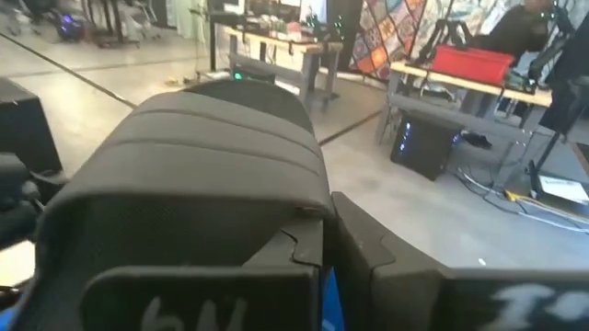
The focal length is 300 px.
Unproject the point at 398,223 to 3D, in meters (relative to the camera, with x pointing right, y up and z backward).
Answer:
(0.725, -0.415, -2.054)

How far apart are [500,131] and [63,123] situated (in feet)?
12.732

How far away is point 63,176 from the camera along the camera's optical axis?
2.065 m

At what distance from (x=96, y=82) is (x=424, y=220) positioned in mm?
4073

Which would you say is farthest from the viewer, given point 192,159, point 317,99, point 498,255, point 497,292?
point 317,99

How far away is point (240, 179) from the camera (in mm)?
88

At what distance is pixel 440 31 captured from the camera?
2855 millimetres

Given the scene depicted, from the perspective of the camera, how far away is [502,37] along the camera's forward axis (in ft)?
8.483

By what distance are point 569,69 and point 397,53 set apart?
2845 millimetres

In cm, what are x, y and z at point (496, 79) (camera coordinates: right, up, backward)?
(161.3, 67.0, -233.7)

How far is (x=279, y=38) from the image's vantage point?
3.186m

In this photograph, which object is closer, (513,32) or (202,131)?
(202,131)

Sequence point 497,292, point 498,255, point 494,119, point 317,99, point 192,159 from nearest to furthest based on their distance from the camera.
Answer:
point 497,292 → point 192,159 → point 498,255 → point 494,119 → point 317,99

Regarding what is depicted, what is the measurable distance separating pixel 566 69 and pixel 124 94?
4387 millimetres

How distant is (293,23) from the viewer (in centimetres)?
327.6

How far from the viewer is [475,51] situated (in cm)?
244.4

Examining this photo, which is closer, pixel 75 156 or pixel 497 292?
pixel 497 292

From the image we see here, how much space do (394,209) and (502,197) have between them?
1.106 metres

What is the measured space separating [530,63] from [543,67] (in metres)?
0.115

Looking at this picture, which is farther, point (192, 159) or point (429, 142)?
point (429, 142)

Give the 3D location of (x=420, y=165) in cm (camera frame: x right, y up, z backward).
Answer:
(115.2, -1.0, -269.5)

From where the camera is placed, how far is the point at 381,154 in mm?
2992

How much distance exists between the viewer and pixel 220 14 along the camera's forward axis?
149.66 inches
